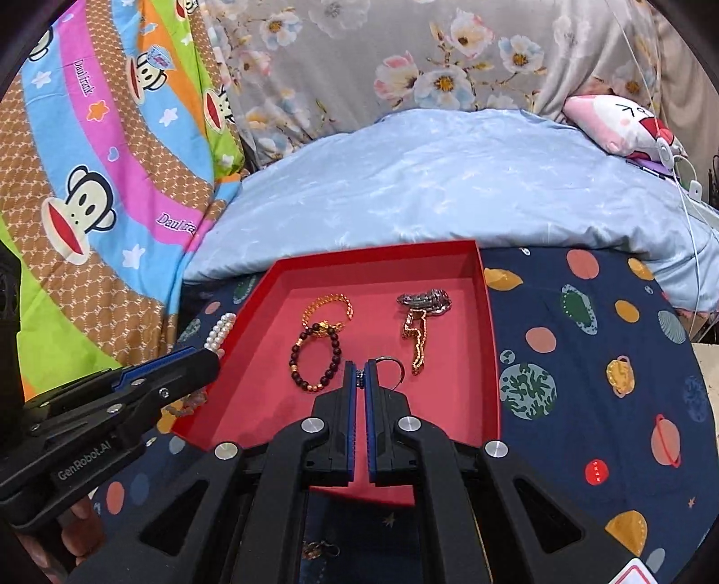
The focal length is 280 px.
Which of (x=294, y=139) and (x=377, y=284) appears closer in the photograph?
(x=377, y=284)

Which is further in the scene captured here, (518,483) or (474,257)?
(474,257)

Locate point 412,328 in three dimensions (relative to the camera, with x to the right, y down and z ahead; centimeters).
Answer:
(4.7, 2.4, 25.1)

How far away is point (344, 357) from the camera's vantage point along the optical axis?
26.0 cm

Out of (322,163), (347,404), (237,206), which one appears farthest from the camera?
(322,163)

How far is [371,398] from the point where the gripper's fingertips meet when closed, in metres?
0.034

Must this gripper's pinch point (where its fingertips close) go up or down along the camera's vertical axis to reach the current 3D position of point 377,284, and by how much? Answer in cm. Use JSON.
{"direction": "up", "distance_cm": 5.8}

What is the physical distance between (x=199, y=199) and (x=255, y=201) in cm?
15.4

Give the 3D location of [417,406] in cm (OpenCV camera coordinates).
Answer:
(4.4, 8.1, 20.4)

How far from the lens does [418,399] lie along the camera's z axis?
0.682 ft

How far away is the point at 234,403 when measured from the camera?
0.247 metres

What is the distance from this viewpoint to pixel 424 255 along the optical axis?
11.39 inches

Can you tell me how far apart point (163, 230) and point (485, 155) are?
0.743 m

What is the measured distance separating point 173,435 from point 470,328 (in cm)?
33.3

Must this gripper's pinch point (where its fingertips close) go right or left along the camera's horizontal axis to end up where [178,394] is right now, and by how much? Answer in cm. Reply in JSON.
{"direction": "left", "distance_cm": 8.5}

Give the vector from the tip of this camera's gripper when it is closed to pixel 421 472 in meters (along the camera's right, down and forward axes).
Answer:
(0.015, 0.008, -0.067)

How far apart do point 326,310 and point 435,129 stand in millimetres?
769

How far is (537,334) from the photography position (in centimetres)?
21.4

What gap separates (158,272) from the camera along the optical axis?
435mm

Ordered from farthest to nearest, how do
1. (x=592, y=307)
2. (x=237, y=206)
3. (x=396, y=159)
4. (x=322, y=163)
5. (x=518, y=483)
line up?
1. (x=322, y=163)
2. (x=237, y=206)
3. (x=396, y=159)
4. (x=592, y=307)
5. (x=518, y=483)

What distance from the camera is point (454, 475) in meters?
0.057

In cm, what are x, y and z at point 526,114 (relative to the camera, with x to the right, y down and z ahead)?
(60.0, -68.2, 70.2)

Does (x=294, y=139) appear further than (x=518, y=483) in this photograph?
Yes

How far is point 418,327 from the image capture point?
25.9cm

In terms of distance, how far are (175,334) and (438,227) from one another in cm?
45.2

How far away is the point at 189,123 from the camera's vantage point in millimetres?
586
